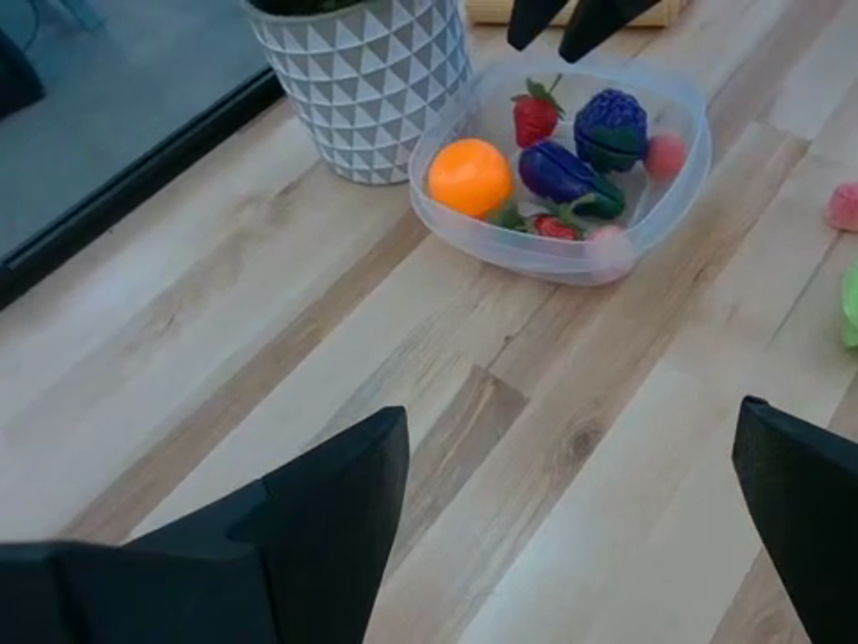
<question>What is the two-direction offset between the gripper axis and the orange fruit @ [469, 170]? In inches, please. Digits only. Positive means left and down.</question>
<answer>(1.5, -1.0)</answer>
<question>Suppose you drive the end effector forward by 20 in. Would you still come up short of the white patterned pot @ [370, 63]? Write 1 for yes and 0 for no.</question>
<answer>0</answer>
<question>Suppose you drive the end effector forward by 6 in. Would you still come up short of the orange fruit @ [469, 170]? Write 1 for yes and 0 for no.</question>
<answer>1</answer>
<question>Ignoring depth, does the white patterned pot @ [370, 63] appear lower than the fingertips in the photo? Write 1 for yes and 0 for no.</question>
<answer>0</answer>
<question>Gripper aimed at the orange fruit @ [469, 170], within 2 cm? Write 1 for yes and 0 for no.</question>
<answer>0</answer>
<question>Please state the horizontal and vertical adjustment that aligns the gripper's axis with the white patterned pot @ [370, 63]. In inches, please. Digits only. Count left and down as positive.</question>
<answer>(3.8, -3.4)</answer>
